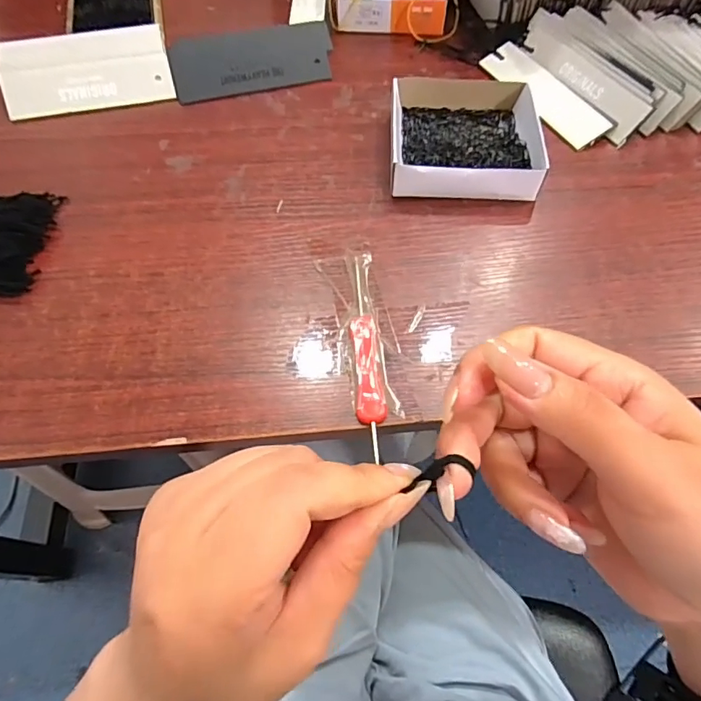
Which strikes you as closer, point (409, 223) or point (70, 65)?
point (409, 223)

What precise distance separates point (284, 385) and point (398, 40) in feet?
1.162

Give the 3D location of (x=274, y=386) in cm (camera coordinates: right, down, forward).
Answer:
(-4.2, 2.0, 27.2)

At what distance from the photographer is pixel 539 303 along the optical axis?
0.971ft

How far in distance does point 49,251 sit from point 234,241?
0.390ft

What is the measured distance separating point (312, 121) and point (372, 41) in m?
0.122

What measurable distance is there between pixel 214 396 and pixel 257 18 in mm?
402

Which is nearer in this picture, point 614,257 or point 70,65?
point 614,257

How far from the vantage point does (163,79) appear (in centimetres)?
39.6

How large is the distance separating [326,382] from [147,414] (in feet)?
0.325

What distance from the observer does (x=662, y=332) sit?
0.286 metres

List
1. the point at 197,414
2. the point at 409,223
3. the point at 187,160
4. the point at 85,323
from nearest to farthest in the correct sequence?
the point at 197,414
the point at 85,323
the point at 409,223
the point at 187,160

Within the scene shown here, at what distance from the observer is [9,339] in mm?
295

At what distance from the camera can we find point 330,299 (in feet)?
0.981

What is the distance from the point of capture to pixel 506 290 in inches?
11.84

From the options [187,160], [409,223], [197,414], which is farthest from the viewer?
[187,160]

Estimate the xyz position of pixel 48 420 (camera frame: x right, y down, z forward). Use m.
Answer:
(-0.164, 0.038, 0.269)

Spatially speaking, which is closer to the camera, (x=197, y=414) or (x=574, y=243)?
(x=197, y=414)

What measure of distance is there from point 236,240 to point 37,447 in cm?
16.7

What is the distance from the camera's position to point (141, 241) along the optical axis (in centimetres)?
33.1

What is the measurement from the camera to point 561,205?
33.5cm

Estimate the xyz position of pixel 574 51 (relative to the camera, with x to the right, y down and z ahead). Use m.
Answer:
(0.180, -0.241, 0.383)

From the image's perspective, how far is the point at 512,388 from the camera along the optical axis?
0.439 ft
